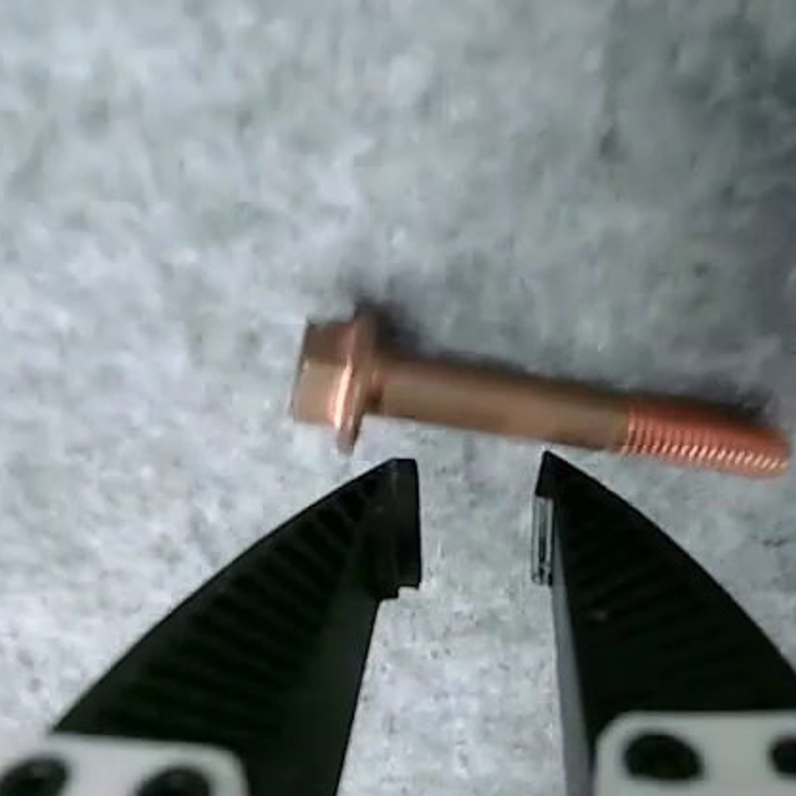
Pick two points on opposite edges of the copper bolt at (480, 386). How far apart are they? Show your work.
Actual size ≈ 7.1 cm
Endpoints: (295, 374), (742, 405)
Apparent size = √((742 − 295)² + (405 − 374)²) = 448 px
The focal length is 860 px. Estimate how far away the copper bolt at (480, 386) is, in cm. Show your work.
Depth = focal length × actual size / apparent size = 860 × 7.1 / 448 = 13.6 cm
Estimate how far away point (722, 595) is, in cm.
9.9
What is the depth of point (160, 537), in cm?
15.2
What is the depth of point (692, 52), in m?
0.105
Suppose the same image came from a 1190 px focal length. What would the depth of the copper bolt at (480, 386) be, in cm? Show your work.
Depth = focal length × actual size / apparent size = 1190 × 7.1 / 448 = 18.9 cm
